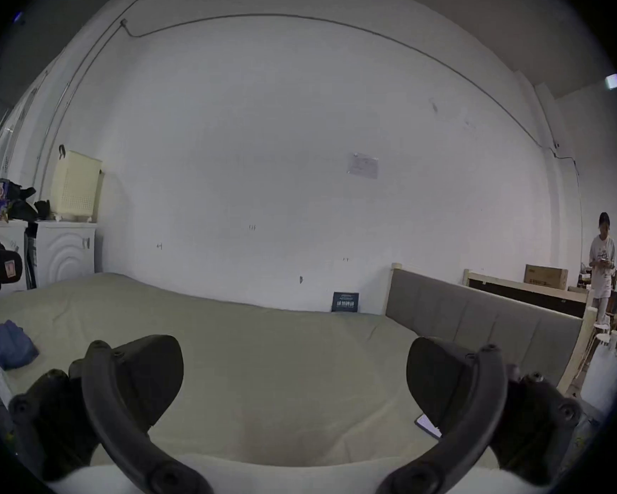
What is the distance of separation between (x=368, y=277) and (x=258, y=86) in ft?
5.156

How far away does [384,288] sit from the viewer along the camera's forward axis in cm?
130.8

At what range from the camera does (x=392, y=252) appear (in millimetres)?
1312

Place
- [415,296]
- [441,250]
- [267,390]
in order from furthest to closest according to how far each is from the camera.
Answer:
[441,250] → [415,296] → [267,390]

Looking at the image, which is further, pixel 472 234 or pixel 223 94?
pixel 472 234

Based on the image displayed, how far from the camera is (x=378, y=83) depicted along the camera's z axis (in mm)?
1233

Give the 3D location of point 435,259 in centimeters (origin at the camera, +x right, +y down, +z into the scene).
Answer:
(98.0, 10.1, 136.7)

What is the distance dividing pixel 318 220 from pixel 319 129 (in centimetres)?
62.4

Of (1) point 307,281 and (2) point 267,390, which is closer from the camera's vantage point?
(2) point 267,390

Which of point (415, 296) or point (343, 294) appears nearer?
point (415, 296)

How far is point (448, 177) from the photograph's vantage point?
1355mm

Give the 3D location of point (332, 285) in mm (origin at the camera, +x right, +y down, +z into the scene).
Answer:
(153, 247, 1266)

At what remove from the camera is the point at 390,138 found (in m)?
1.271

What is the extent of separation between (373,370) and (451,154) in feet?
5.766

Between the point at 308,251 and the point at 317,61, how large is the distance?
1.517 m

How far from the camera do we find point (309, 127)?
3.931 ft

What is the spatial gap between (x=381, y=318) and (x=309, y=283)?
19.57 inches

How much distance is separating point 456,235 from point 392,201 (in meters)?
0.689

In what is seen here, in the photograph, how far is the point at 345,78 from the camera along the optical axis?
120.1cm

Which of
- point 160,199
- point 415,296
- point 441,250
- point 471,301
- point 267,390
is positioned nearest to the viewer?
point 267,390

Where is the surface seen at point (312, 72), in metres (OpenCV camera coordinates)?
(0.054, -1.348, 1.169)

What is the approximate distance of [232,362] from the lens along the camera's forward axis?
555 mm

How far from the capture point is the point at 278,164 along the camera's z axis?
1189 millimetres
